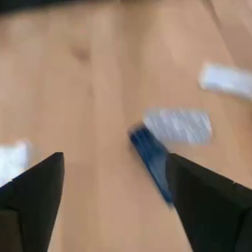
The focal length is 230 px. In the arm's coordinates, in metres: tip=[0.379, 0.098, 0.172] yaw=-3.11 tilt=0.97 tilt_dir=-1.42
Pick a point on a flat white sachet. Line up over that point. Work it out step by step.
Flat white sachet: at (228, 78)
Going straight down, the gripper lands at: (133, 229)
Offset right in the image ≈ 0.165 m
Offset up in the image ≈ 0.209 m
Image right, in the arm's axes = (cos(yaw), sin(yaw)) = (cos(-3.11), sin(-3.11)) = (-1.000, -0.032)
Image up, in the arm's axes = (-sin(yaw), cos(yaw)) = (0.032, -1.000)
Move = offset right × image right + offset up × image up = 0.165 × (-1.000, -0.032) + 0.209 × (0.032, -1.000) = (-0.158, -0.214) m
Goal = tip + move = (0.379, 0.098) + (-0.158, -0.214) = (0.221, -0.116) m
Distance to move = √((-0.158)² + (-0.214)²) = 0.266 m
Lined up before moving (within 0.02 m)? 0.266 ≥ 0.02, so no
